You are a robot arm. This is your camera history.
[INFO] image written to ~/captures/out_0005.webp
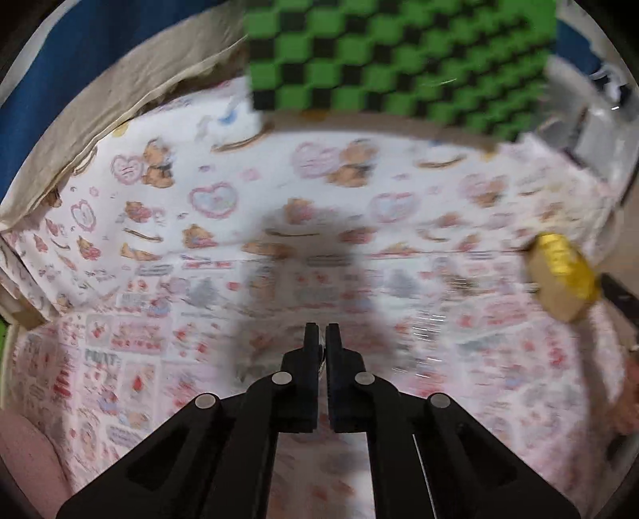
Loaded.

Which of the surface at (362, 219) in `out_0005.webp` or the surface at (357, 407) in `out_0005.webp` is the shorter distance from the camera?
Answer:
The surface at (357, 407) in `out_0005.webp`
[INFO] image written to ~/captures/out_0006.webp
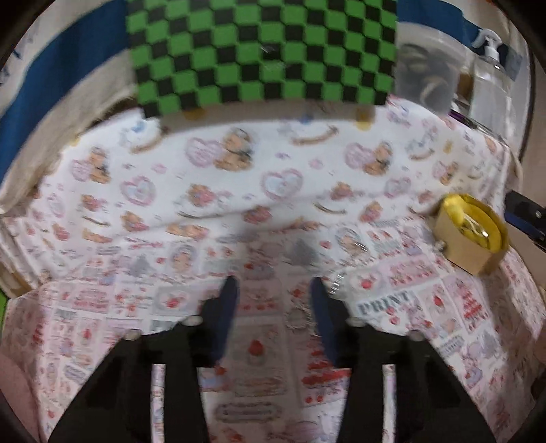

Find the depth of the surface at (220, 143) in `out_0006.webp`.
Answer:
14.9 cm
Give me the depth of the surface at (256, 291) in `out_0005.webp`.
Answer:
23.0 cm
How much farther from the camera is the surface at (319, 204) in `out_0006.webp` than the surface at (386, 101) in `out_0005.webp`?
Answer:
9.5 cm
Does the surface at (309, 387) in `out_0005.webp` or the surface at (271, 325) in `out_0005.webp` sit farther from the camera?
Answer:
The surface at (271, 325) in `out_0005.webp`
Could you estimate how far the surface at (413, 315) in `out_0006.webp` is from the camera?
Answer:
14.5 cm
